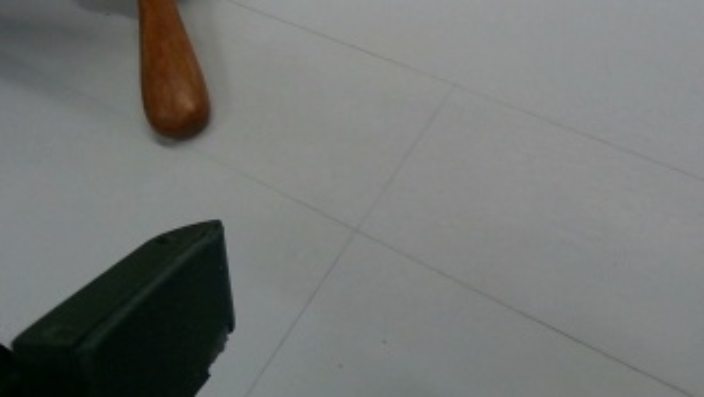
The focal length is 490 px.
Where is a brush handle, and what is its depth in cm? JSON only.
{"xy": [171, 72], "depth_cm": 23.1}
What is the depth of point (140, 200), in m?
0.221
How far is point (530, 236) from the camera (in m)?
0.206
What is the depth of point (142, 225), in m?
0.215
